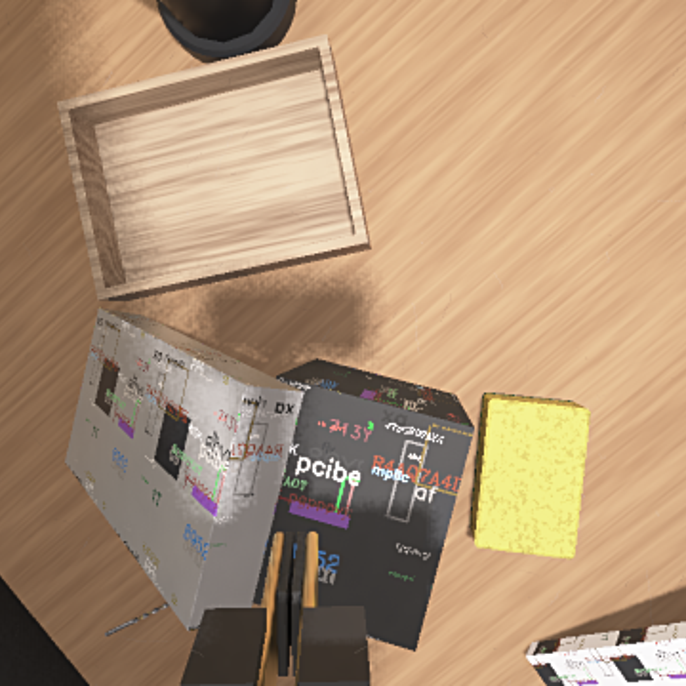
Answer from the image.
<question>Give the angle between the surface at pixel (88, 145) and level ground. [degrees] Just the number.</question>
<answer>89</answer>
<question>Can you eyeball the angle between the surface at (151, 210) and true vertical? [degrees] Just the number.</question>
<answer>90</answer>
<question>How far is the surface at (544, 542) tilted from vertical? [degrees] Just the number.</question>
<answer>89</answer>
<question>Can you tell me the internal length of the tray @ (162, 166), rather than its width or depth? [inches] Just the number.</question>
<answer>6.4</answer>
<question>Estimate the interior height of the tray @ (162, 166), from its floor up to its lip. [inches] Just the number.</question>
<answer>1.2</answer>
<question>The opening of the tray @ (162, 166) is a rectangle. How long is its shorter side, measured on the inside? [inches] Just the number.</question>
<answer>4.5</answer>
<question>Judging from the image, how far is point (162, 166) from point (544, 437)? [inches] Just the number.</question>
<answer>11.9</answer>
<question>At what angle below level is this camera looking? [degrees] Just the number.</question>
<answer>83</answer>
